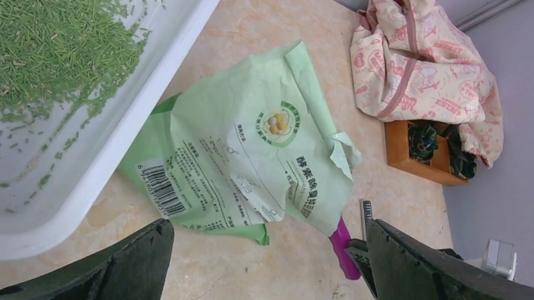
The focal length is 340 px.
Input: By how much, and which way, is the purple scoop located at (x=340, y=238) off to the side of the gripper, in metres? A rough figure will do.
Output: 0.09 metres right
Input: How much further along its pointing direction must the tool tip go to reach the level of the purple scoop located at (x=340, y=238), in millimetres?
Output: 147 millimetres
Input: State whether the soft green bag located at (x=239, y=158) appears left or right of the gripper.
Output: left
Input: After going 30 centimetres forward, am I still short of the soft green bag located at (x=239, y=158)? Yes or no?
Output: no
